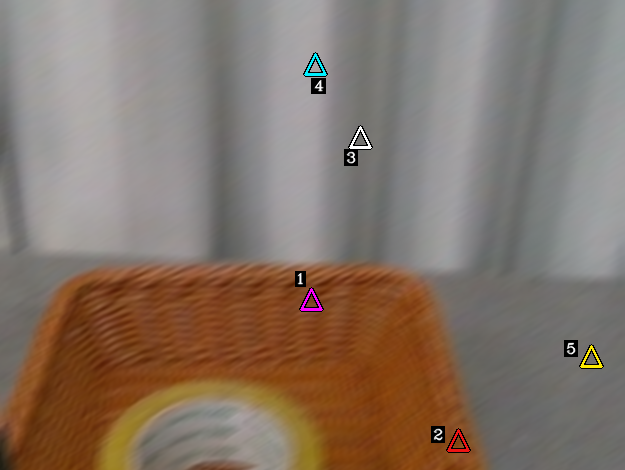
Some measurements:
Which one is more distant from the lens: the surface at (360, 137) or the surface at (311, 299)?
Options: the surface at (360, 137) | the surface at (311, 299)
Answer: the surface at (360, 137)
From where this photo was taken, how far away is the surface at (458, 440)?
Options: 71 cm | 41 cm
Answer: 41 cm
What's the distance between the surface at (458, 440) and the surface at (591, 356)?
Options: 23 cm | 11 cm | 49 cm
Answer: 23 cm
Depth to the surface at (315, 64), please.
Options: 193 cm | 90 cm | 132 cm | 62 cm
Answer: 62 cm
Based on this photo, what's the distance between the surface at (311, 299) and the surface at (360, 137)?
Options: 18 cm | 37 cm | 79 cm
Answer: 18 cm
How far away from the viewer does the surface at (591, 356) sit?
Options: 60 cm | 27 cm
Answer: 60 cm
